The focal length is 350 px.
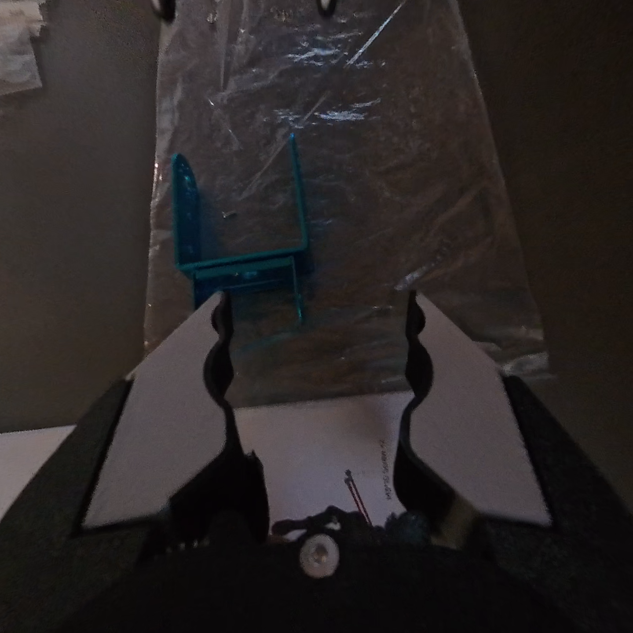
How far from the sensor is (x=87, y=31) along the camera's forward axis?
9.04 inches

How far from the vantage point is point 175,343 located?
10.2 cm

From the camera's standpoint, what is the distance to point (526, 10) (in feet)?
0.665

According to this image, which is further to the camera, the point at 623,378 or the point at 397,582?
the point at 623,378

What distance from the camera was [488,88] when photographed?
190 millimetres

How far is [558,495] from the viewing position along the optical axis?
2.42 inches

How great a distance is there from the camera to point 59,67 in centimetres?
22.3

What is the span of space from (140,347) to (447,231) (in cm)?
15.4

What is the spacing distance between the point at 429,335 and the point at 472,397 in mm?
26

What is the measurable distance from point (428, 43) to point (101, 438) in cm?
24.4

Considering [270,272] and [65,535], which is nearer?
[65,535]

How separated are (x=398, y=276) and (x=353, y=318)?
2.9 cm

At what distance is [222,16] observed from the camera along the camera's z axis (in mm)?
222

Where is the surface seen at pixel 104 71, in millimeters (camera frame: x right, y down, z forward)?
(-125, -145, 219)

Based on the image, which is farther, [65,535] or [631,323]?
[631,323]

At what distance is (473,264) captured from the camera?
16.3 cm

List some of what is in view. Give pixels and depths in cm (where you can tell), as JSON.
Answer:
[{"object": "clear plastic bag", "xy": [360, 141]}, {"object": "blue U-shaped metal bracket", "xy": [244, 261], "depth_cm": 15.0}]

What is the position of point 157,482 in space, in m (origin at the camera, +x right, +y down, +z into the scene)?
(-0.029, 0.031, 0.065)
